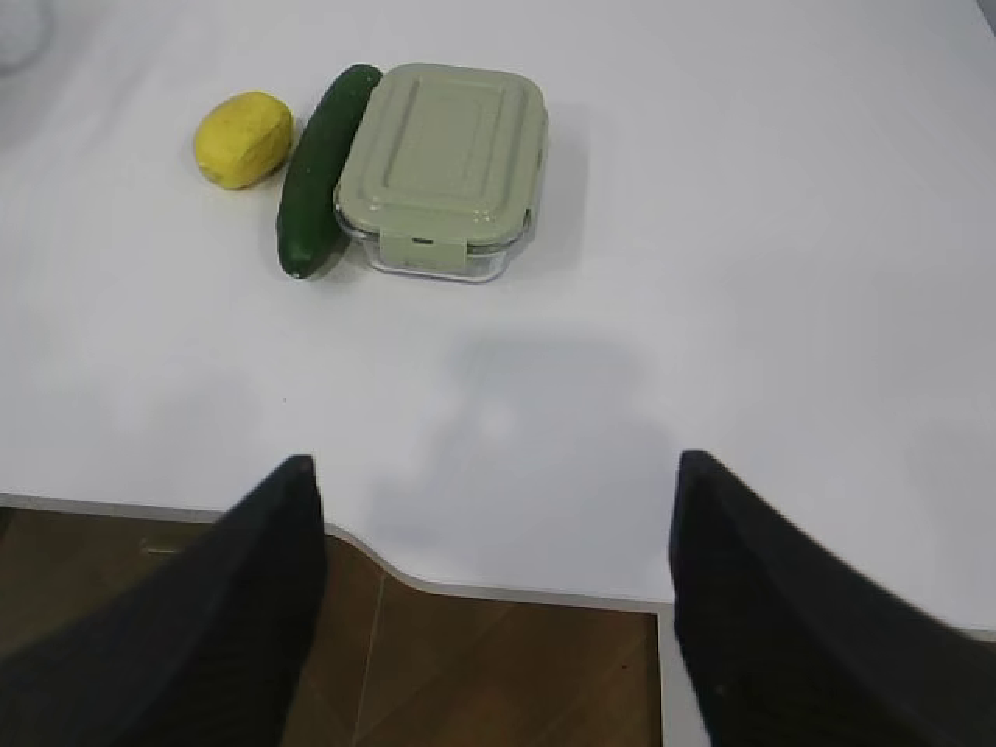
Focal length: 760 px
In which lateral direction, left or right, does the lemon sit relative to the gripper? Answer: left
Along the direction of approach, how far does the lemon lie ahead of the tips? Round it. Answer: around 0.37 m
